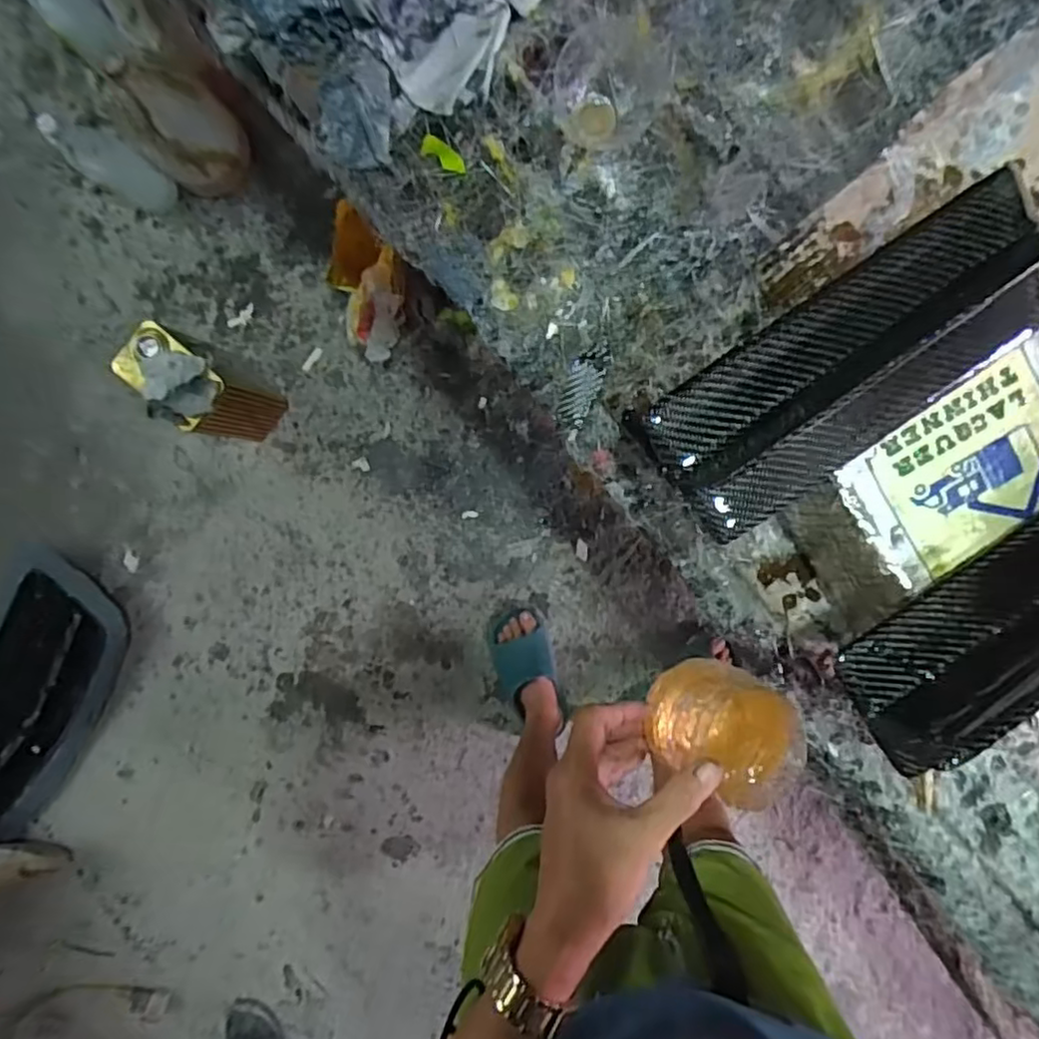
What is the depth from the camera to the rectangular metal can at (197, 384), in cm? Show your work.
Edge pixels: (120, 348), (267, 436)
True size across the view ≈ 29.6 cm
Size in pixels = √((267 - 120)² + (436 - 348)²) = 171 px
Focal length ≈ 650 px
Distance from the camera = focal length · true size / size in pixels = 650 · 29.6 / 171 = 112.5 cm
